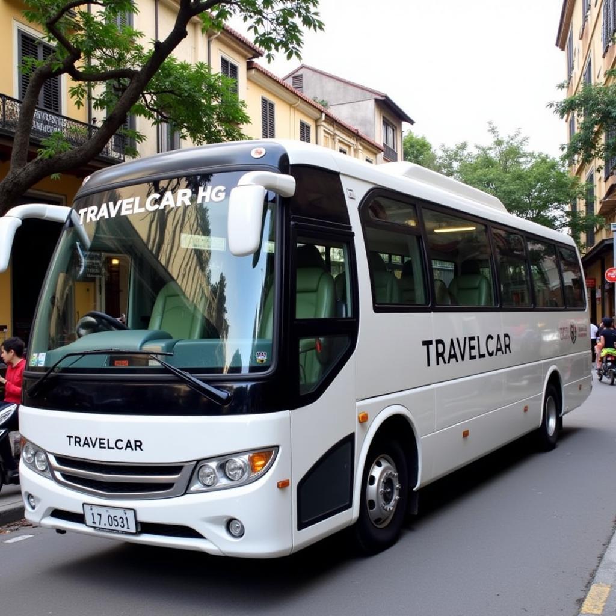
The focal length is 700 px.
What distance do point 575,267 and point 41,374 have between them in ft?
29.2

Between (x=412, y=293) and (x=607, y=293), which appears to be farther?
(x=607, y=293)

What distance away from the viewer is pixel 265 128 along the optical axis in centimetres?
2669

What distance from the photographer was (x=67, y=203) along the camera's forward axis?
16344mm

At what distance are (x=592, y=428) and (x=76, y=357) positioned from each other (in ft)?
30.4

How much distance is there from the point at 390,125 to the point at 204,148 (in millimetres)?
38290

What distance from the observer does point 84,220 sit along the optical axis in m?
5.02

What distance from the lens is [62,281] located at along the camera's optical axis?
5012mm

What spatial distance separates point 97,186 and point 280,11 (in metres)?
6.95

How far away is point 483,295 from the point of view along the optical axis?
7.24 m

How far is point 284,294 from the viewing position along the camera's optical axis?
166 inches

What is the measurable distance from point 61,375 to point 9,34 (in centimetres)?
1322

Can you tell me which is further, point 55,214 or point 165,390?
point 55,214

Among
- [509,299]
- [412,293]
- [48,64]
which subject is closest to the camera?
[412,293]

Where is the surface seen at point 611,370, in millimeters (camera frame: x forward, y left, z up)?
(18453, -7959, -1633)

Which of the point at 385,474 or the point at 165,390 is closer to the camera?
the point at 165,390

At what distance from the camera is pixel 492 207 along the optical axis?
839 centimetres

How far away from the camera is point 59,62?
982 cm

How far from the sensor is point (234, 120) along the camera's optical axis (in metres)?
13.6

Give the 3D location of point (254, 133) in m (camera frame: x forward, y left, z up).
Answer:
(25.66, 1.96, 6.35)

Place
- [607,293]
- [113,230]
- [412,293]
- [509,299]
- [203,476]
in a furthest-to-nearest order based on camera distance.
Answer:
[607,293]
[509,299]
[412,293]
[113,230]
[203,476]

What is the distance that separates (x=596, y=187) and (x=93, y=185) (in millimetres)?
31937

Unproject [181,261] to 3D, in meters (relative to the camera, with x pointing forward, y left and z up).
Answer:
(4.51, 0.81, 0.29)
